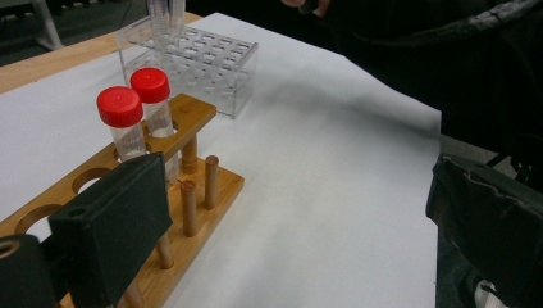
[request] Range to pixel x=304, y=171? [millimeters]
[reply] 313 millimeters
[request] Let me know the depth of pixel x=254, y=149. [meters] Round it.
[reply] 0.33 meters
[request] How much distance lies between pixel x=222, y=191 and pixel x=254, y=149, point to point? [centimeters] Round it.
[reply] 9 centimeters
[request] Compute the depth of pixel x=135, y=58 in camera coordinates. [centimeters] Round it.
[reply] 34 centimeters
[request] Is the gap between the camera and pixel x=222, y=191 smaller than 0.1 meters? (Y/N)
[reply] N
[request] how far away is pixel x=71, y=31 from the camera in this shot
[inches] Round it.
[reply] 67 inches
